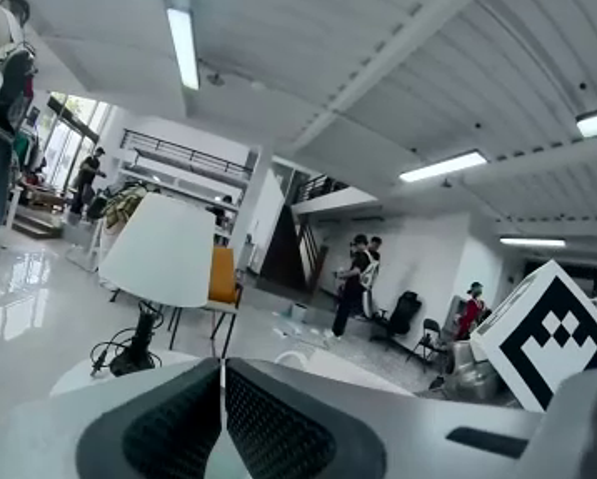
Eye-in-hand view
nearer the camera? point 349,237 or point 185,287
1. point 349,237
2. point 185,287
Answer: 2
What's the depth to point 234,37?
1. 5.74 meters
2. 9.77 meters
3. 1.99 meters
4. 3.38 meters
Answer: 3
If you stretched a string from point 344,334 straight to point 349,237, how long would it be?
1. 2.50 meters
2. 4.59 meters
3. 8.43 meters
4. 15.47 meters
Answer: 1
Estimate how far point 235,189 lies from point 387,159 in the physical scene.
1. 2.24 meters
2. 3.99 meters
Answer: 1
